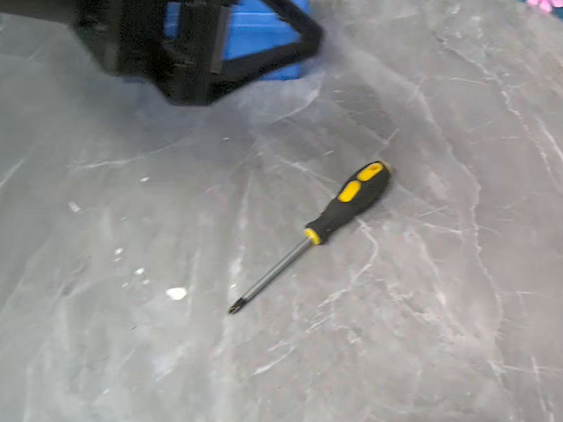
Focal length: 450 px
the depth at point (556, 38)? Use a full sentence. The estimated depth of point (556, 38) from the camera is 0.47 m.
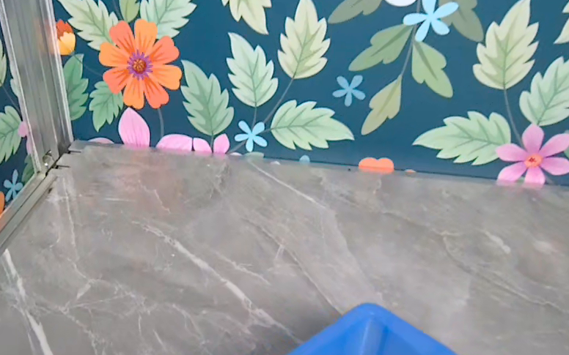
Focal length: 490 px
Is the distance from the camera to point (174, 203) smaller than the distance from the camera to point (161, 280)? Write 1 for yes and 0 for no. 0
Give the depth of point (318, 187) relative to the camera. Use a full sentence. From the viewpoint of this photo, point (318, 187) is 0.46 m away.
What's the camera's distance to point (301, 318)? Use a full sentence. Along the camera's viewing axis, point (301, 318) is 0.33 m out.
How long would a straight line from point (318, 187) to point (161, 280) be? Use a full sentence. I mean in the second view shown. The direct distance between point (318, 187) and point (161, 280) works out to 0.18 m.
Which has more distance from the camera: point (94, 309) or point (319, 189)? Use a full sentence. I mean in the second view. Comparing point (94, 309) and point (319, 189), the more distant object is point (319, 189).
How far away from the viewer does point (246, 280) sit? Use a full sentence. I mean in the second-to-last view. From the lens, point (246, 280) is about 0.35 m away.
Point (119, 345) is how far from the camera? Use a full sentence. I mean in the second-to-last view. The range from the camera to point (119, 345) is 0.34 m.
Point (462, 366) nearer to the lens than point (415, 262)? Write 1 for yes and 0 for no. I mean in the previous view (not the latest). 1
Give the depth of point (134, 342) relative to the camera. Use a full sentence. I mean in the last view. The depth of point (134, 342) is 0.30 m.
